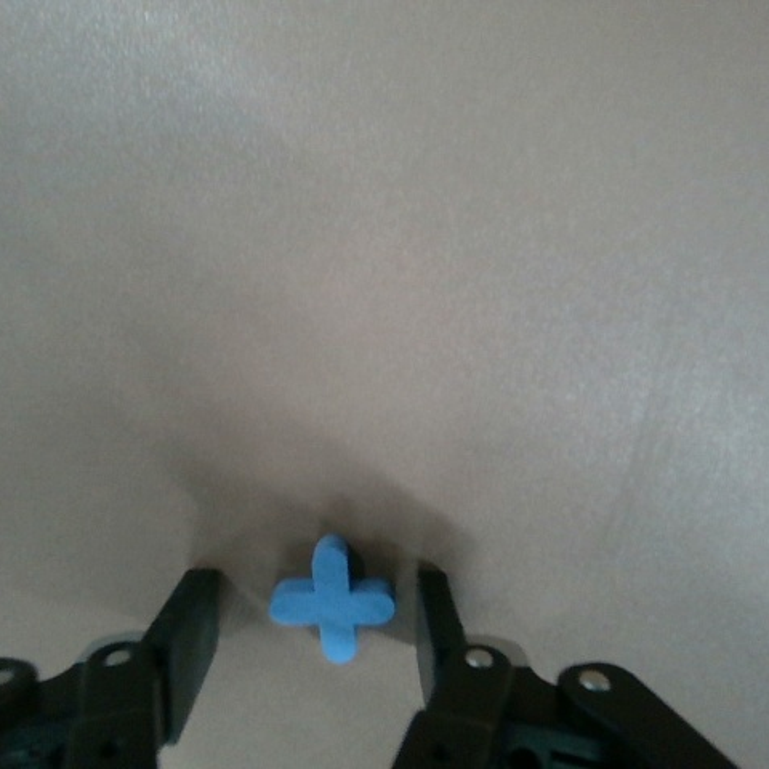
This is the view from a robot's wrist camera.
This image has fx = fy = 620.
the blue cross-shaped letter at pixel (334, 601) lateral displacement: right by 6 millimeters
